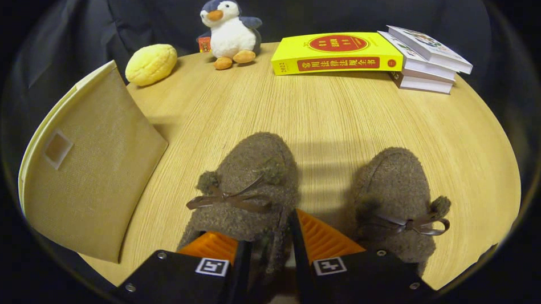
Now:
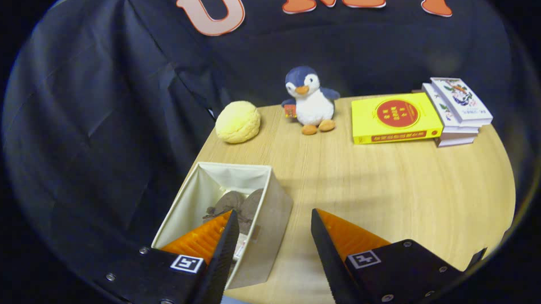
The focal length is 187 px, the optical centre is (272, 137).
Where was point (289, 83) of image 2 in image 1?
[202, 11]
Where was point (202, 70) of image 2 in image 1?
[143, 29]
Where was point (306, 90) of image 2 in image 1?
[219, 16]
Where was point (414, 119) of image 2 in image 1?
[361, 47]
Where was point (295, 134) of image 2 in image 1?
[207, 71]
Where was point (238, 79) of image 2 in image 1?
[175, 34]
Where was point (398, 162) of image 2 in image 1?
[338, 97]
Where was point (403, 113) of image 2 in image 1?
[346, 43]
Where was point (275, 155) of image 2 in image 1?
[176, 92]
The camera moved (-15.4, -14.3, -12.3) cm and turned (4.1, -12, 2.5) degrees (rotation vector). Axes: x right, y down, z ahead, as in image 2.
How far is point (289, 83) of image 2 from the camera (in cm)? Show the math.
Match in image 1: (202, 11)
Lens distortion: too large to triangulate
Depth ~ 50.9 cm
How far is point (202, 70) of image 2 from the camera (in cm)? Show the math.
Match in image 1: (143, 29)
Lens distortion: too large to triangulate
Depth ~ 86.3 cm
